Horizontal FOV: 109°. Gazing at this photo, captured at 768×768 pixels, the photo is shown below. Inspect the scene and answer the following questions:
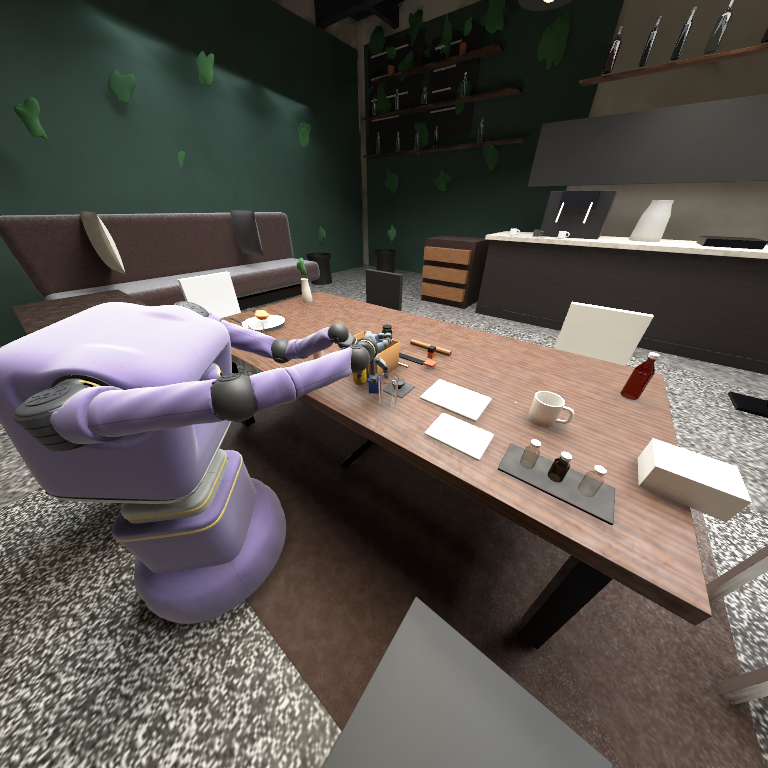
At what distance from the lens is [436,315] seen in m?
4.048

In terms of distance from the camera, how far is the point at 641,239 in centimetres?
301.9

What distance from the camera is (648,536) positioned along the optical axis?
598 mm

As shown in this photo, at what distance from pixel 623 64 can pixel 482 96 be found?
1.816 metres

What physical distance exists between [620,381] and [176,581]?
74.98 inches

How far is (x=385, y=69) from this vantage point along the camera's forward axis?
16.858 feet

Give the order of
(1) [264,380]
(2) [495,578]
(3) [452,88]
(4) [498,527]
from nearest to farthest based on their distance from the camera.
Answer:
(1) [264,380], (2) [495,578], (4) [498,527], (3) [452,88]

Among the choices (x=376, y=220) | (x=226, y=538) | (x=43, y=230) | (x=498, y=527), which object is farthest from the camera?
(x=376, y=220)

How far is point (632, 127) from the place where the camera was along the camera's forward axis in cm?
304.0

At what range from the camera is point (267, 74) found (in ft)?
13.773

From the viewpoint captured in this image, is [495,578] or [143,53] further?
[143,53]

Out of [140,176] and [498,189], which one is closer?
[140,176]

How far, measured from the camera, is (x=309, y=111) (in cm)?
487.0

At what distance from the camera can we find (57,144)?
115.41 inches

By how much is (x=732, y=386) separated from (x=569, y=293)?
5.562ft

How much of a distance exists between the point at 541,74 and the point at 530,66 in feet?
0.709

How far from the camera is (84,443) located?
498 mm

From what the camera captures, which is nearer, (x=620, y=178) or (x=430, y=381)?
(x=430, y=381)

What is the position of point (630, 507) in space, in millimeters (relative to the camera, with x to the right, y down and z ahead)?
(596, 299, 655)

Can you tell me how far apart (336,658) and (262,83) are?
21.980 ft

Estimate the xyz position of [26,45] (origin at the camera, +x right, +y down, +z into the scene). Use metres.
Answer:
(-3.447, -3.264, 2.613)

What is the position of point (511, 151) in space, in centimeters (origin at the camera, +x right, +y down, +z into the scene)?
(216.7, -395.2, 460.7)

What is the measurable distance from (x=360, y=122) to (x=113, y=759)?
8578mm
